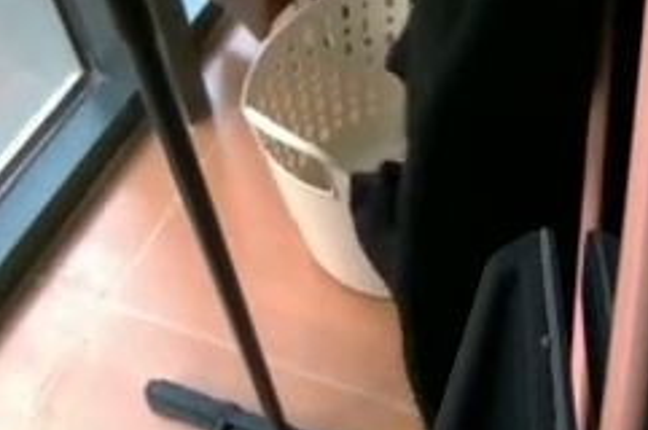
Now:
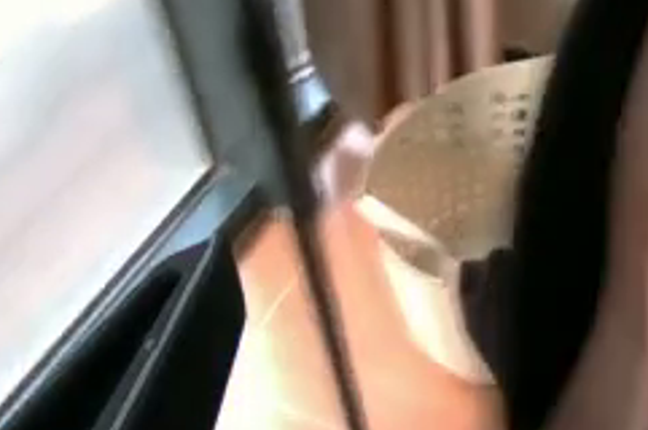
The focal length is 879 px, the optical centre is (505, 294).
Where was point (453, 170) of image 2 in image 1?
[343, 78]
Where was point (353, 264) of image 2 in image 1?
[245, 177]
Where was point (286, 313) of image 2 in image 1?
[171, 229]
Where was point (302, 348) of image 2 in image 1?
[188, 264]
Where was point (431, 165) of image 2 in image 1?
[320, 72]
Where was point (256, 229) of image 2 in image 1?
[139, 140]
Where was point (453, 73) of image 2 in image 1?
out of view
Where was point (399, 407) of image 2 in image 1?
[298, 320]
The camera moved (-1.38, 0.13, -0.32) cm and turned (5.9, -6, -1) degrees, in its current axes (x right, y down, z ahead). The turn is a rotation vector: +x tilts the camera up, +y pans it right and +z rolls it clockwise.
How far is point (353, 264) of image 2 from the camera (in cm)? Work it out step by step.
In image 1: (245, 177)
Lens distortion: small
Without the rotation = (245, 177) rotated by (-5.9, 6, 1) degrees = (345, 266)
Shift in x = 345 - 353 = -8 px, too small to triangulate
Depth by eye ≈ 154.3 cm
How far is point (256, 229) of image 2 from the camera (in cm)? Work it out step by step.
In image 1: (139, 140)
Lens distortion: small
Without the rotation = (139, 140) rotated by (-5.9, 6, 1) degrees = (249, 231)
Shift in x = 249 - 256 = -7 px, too small to triangulate
Depth by eye ≈ 157.5 cm
